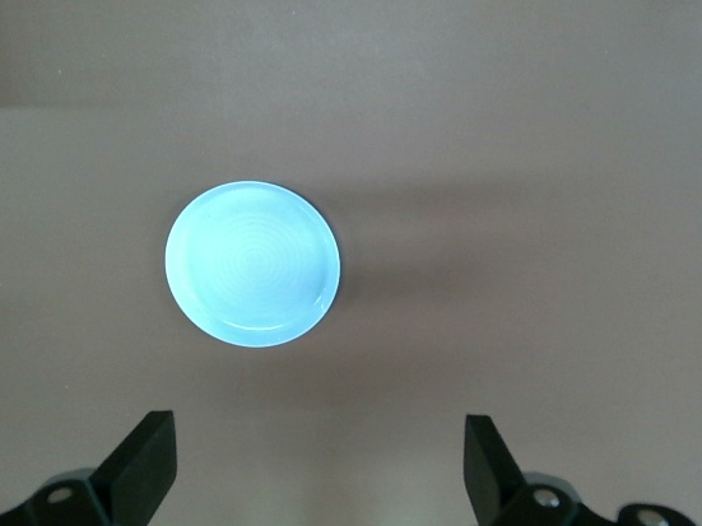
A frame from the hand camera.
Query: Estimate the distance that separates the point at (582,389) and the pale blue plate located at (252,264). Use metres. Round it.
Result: 0.42 m
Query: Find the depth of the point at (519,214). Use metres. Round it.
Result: 0.53 m
